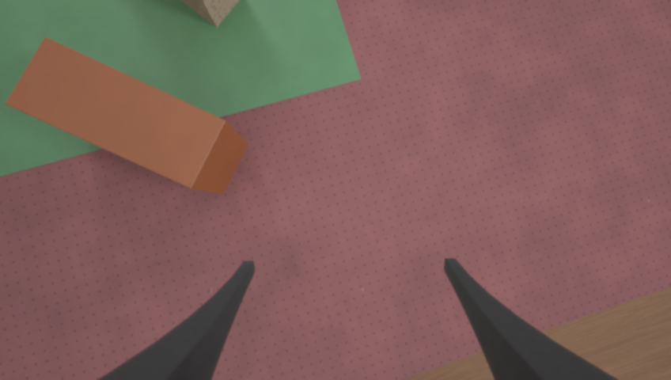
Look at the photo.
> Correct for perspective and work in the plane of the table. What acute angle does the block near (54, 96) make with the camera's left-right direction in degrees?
25
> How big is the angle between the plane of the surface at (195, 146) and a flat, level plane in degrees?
0
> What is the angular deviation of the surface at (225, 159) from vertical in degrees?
0
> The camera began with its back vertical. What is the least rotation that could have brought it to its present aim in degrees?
84
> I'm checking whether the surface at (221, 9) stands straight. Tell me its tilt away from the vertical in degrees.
0
